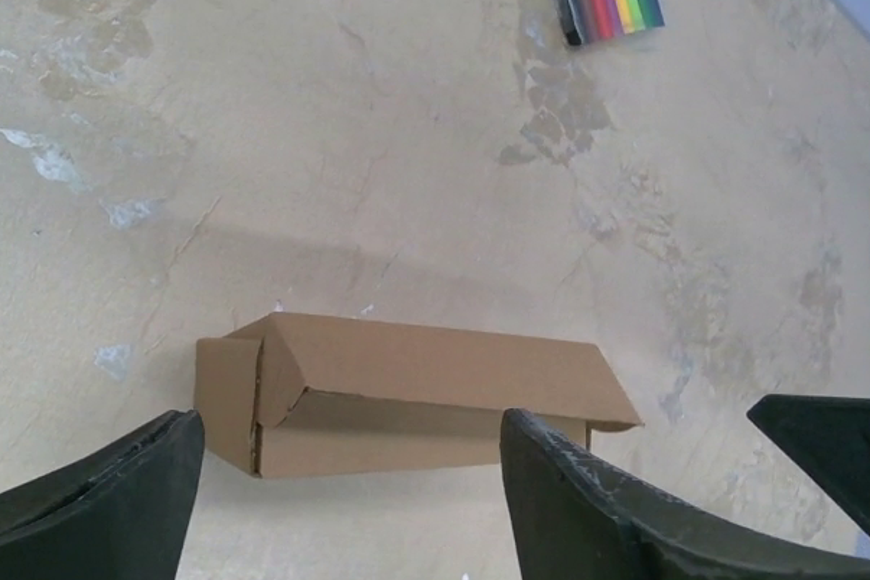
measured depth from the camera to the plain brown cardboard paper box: 22 cm
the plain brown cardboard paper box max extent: 21 cm
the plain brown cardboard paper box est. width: 6 cm
